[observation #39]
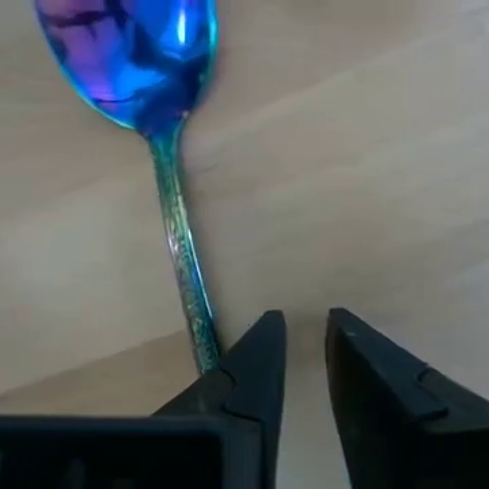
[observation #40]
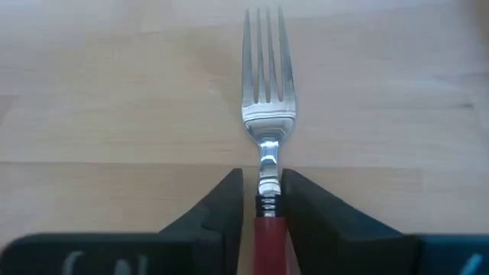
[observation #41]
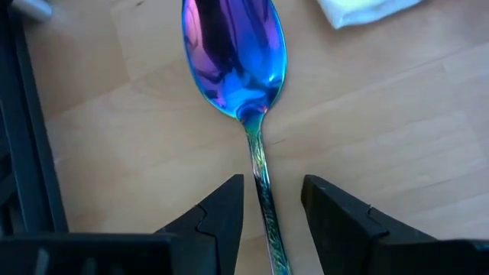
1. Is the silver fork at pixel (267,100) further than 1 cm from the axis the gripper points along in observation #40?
Yes.
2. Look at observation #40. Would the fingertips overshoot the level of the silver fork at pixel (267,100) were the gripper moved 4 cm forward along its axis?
Yes.
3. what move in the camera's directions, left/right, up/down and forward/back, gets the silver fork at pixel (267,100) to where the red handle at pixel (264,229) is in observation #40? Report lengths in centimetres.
0.4 left, then 5.2 down, then 2.6 back
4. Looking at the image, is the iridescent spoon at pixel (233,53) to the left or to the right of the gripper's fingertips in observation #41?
left
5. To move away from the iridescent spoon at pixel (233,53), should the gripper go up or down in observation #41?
down
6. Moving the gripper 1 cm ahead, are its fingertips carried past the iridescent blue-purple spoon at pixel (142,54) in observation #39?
No.
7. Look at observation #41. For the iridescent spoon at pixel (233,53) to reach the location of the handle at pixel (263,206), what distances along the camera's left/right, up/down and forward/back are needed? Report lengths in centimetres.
1.3 right, then 6.4 down, then 0.0 back
